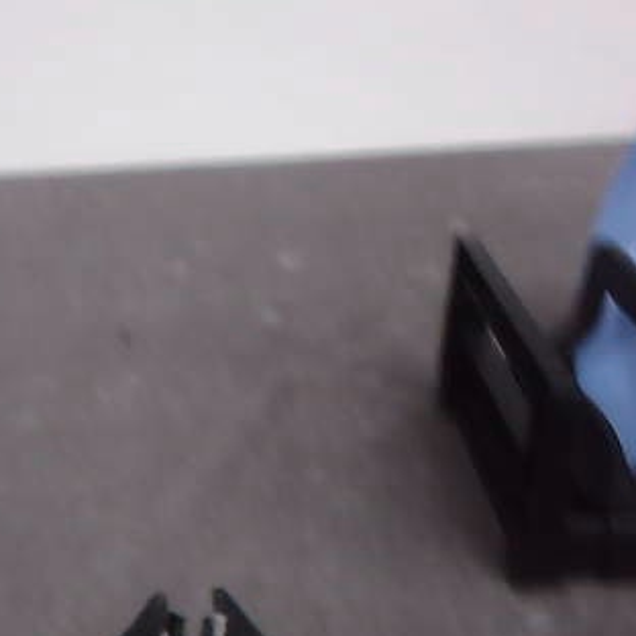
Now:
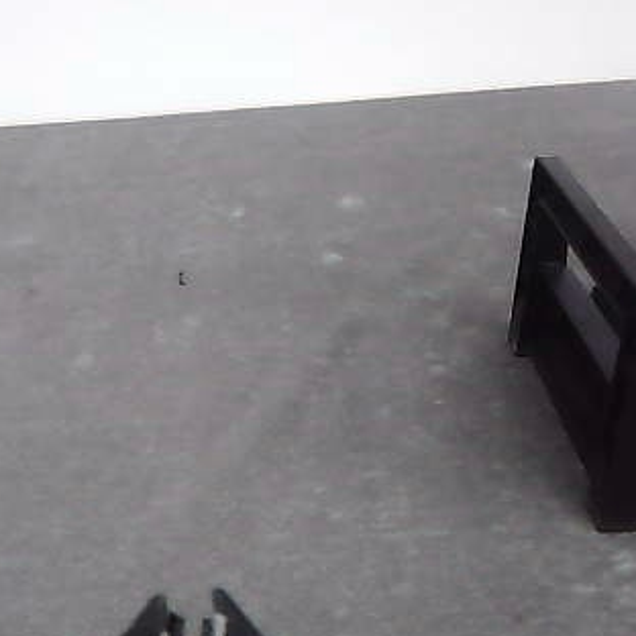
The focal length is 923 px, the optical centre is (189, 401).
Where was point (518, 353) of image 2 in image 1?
[442, 416]
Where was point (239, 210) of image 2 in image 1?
[182, 268]
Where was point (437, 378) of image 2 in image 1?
[366, 439]
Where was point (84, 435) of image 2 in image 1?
[25, 496]
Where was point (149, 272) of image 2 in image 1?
[93, 330]
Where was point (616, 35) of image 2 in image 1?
[540, 102]
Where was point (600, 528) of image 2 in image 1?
[514, 587]
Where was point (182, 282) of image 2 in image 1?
[125, 340]
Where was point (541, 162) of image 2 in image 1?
[461, 240]
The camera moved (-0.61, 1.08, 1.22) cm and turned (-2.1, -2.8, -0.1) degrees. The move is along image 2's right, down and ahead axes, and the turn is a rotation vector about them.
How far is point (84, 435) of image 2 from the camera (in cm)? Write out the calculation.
Match in image 1: (25, 496)
Lens distortion: small
Without the rotation = (25, 496) rotated by (2.1, 2.8, 0.1) degrees = (71, 461)
Parallax in y = 461 - 435 = 26 px
Pixels from centre = 461 - 401 = 60 px
Depth = (focal length * move down - pixels from centre * move ahead) / parallax = (923 * 1.08 - 60 * 1.22) / 26 = (996.84 - 73.2) / 26 = 923.64 / 26 = 35.5 cm
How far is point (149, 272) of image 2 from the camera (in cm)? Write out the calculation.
Match in image 1: (93, 330)
Lens distortion: small
Without the rotation = (93, 330) rotated by (2.1, 2.8, 0.1) degrees = (138, 296)
Parallax in y = 296 - 272 = 24 px
Pixels from centre = 296 - 401 = -105 px
Depth = (focal length * move down - pixels from centre * move ahead) / parallax = (923 * 1.08 - (-105) * 1.22) / 24 = (996.84 - (-128.1)) / 24 = 1124.94 / 24 = 46.9 cm
